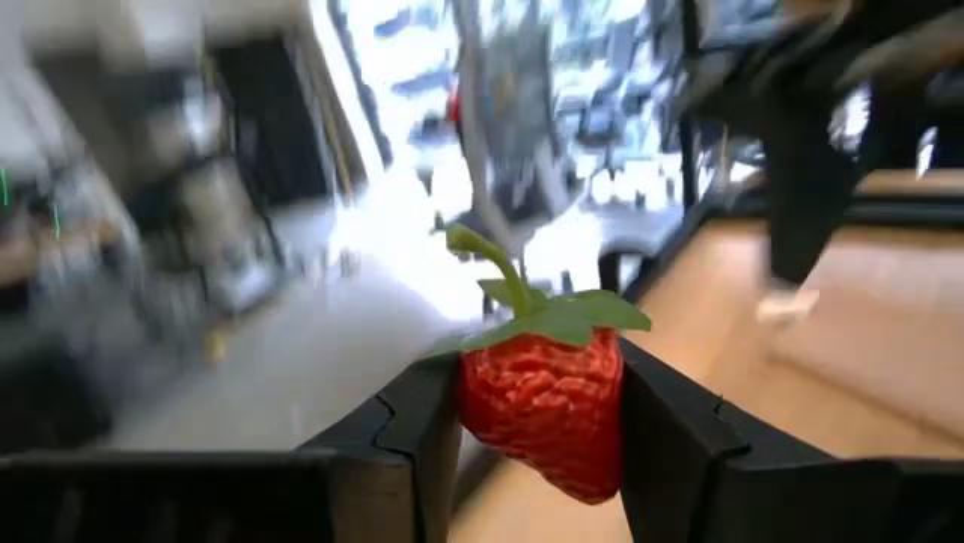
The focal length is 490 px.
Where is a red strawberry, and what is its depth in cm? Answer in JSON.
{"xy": [539, 382], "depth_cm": 8.3}
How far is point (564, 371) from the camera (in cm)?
8.4
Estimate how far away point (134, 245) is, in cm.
304.7
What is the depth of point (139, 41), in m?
3.13
